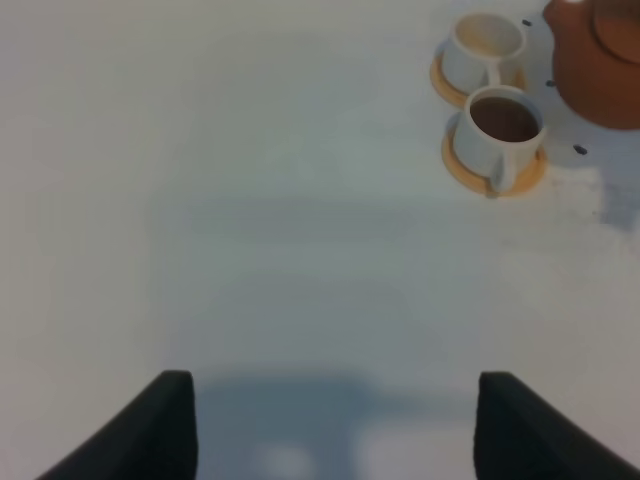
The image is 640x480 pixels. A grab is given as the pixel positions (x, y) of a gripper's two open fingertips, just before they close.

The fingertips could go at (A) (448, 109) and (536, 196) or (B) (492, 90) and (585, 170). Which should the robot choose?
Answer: A

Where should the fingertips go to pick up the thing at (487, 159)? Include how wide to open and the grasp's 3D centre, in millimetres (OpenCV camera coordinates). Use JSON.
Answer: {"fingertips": [[441, 124], [548, 164]], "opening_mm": 76, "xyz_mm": [120, -64, 419]}

